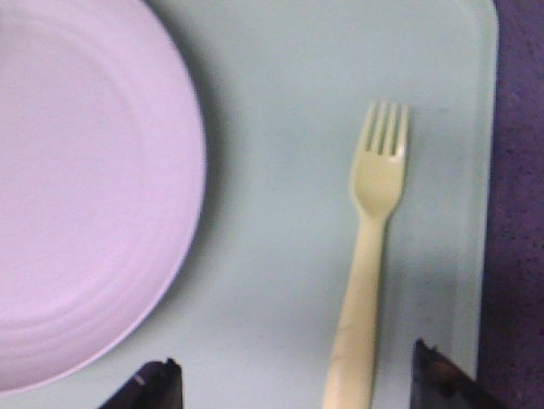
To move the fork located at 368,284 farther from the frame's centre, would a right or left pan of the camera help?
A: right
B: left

B

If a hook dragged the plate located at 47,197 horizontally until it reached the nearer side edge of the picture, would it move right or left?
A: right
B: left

B

